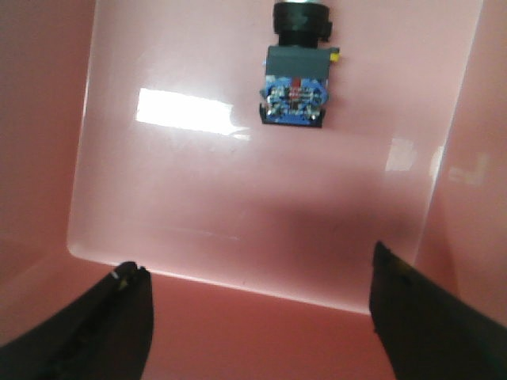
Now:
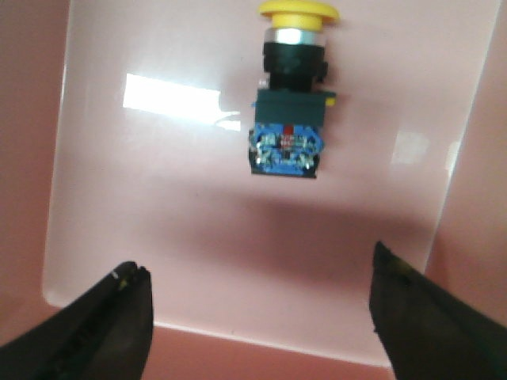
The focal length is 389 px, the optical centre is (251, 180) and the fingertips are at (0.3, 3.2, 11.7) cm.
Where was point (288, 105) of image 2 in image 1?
[296, 60]
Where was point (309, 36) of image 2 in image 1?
out of view
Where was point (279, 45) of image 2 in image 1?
[288, 4]
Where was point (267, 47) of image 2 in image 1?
[277, 8]
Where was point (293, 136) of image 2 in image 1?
[300, 88]
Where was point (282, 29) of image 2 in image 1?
out of view
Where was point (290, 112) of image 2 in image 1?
[298, 66]
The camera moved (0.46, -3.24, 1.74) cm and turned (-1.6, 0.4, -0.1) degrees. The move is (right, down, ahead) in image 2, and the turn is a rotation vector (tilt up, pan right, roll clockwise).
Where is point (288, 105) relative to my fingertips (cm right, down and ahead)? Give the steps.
Match in image 1: (296, 60)
Lens distortion: small
Corrected for the turn = (296, 60) rotated by (1.6, -0.4, 0.1) degrees = (294, 48)
Parallax in y = 48 - 105 = -57 px
Pixels from centre = 48 - 180 = -132 px
Depth = (focal length * move down - pixels from centre * move ahead) / parallax = (389 * (-3.24) - (-132) * 1.74) / (-57) = (-1260.36 - (-229.68)) / (-57) = -1030.68 / (-57) = 18.1 cm
Right of the camera = (x - centre x) * depth / focal length = (288 - 251) * 18.1 / 389 = 1.7 cm
Down from the camera = (y - centre y) * depth / focal length = (105 - 180) * 18.1 / 389 = -3.5 cm
Offset = (right, down, depth) - fingertips = (1.7, -3.5, 18.1) - (0.3, 3.2, 11.7) = (1.4, -6.7, 6.4) cm
Between the fingers? no
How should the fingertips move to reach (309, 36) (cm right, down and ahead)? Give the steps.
Match in image 1: out of view, so can't triangulate
Depth by eye: about 17.3 cm
Right of the camera = (x - centre x) * depth / focal length = (309 - 251) * 17.3 / 389 = 2.6 cm
Down from the camera = (y - centre y) * depth / focal length = (36 - 180) * 17.3 / 389 = -6.4 cm
Offset = (right, down, depth) - fingertips = (2.6, -6.4, 17.3) - (0.3, 3.2, 11.7) = (2.3, -9.6, 5.6) cm
Between the fingers? no
